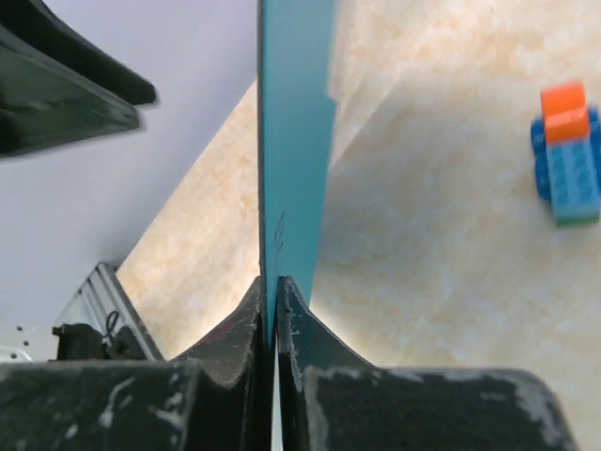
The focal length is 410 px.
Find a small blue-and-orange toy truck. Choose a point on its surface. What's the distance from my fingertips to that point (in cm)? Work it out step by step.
Where the fingertips would meet: pixel (275, 284), depth ≈ 14.9 cm
Small blue-and-orange toy truck: pixel (571, 155), depth ≈ 34.6 cm
Ahead = object depth − fingertip depth = 34.6 − 14.9 = 19.7 cm
Right of the fingertips ≈ 25.0 cm
Down from the fingertips ≈ -8.3 cm
Straight-line distance = √(ahead² + right² + down²) = √(19.7² + 25.0² + (-8.3)²) = 32.9 cm
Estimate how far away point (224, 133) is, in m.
0.786
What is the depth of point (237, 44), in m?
0.831
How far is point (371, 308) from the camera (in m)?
0.456
